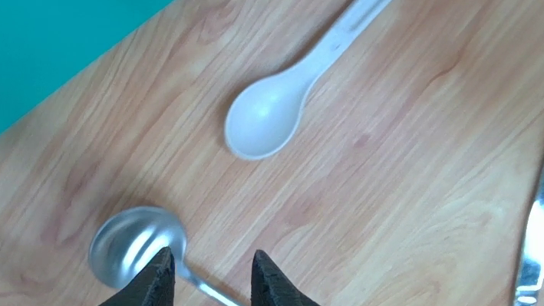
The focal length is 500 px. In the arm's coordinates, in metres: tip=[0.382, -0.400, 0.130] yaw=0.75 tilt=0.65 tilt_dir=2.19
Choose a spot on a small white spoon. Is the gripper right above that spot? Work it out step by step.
Small white spoon: at (267, 106)
Where the gripper would land: (192, 188)
Gap right in the image: about 0.035 m
Gap up in the image: about 0.042 m
Image right, in the arm's axes = (cos(yaw), sin(yaw)) = (cos(0.75), sin(0.75)) = (0.732, 0.682)
Image up, in the arm's axes = (-sin(yaw), cos(yaw)) = (-0.682, 0.732)
Move = gap right * image right + gap up * image up = 0.035 * (0.732, 0.682) + 0.042 * (-0.682, 0.732) = (-0.003, 0.055) m
Goal = tip + move = (0.382, -0.400) + (-0.003, 0.055) = (0.379, -0.345) m
Distance to move = sqrt((-0.003)^2 + 0.055^2) = 0.055 m
Lined up (within 0.02 m)? 0.055 >= 0.02, so no
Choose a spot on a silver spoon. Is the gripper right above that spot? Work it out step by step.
Silver spoon: at (144, 229)
Where the gripper would land: (192, 188)
Gap right in the image: about -0.024 m
Gap up in the image: about -0.016 m
Image right, in the arm's axes = (cos(yaw), sin(yaw)) = (cos(0.75), sin(0.75)) = (0.732, 0.682)
Image up, in the arm's axes = (-sin(yaw), cos(yaw)) = (-0.682, 0.732)
Move = gap right * image right + gap up * image up = -0.024 * (0.732, 0.682) + (-0.016) * (-0.682, 0.732) = (-0.007, -0.028) m
Goal = tip + move = (0.382, -0.400) + (-0.007, -0.028) = (0.375, -0.428) m
Distance to move = sqrt((-0.007)^2 + (-0.028)^2) = 0.029 m
Lined up (within 0.02 m)? 0.029 >= 0.02, so no
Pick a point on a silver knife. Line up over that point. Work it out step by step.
Silver knife: at (543, 224)
Where the gripper would land: (192, 188)
Gap right in the image: about 0.204 m
Gap up in the image: about -0.023 m
Image right, in the arm's axes = (cos(yaw), sin(yaw)) = (cos(0.75), sin(0.75)) = (0.732, 0.682)
Image up, in the arm's axes = (-sin(yaw), cos(yaw)) = (-0.682, 0.732)
Move = gap right * image right + gap up * image up = 0.204 * (0.732, 0.682) + (-0.023) * (-0.682, 0.732) = (0.165, 0.122) m
Goal = tip + move = (0.382, -0.400) + (0.165, 0.122) = (0.547, -0.278) m
Distance to move = sqrt(0.165^2 + 0.122^2) = 0.205 m
Lined up to begin with (within 0.02 m)? 0.205 >= 0.02, so no
